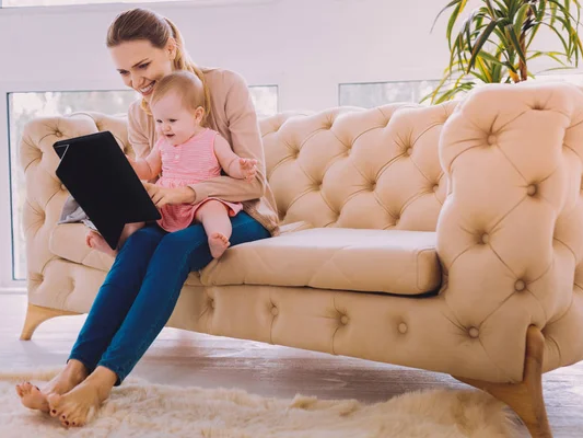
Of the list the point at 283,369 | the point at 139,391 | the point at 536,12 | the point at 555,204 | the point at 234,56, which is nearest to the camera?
the point at 555,204

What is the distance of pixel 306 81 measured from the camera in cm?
328

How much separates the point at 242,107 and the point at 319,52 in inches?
60.7

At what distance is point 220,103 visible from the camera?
184 centimetres

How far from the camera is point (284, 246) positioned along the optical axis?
5.22 feet

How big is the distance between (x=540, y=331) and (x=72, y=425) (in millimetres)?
976

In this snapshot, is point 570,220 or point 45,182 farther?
point 45,182

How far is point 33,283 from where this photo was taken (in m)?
2.23

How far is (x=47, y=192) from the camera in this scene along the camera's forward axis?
2.19 metres

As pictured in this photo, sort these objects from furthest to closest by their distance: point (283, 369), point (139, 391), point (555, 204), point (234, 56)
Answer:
point (234, 56) > point (283, 369) > point (139, 391) > point (555, 204)

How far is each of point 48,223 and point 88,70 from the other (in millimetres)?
1522

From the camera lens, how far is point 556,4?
259cm

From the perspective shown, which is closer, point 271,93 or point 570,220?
point 570,220

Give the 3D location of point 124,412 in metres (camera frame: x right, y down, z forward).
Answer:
(-0.36, 0.41, 1.37)

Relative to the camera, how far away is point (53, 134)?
2.22 m

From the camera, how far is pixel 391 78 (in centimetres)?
322

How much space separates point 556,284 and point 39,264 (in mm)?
1644

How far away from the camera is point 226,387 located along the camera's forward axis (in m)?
1.71

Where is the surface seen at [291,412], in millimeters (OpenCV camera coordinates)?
(0, 428, 1434)

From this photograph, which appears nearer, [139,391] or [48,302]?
[139,391]

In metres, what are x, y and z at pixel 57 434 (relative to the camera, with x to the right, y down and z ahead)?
(-0.45, 0.42, 1.25)

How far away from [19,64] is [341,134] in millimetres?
2185

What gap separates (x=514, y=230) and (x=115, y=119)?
5.11 feet
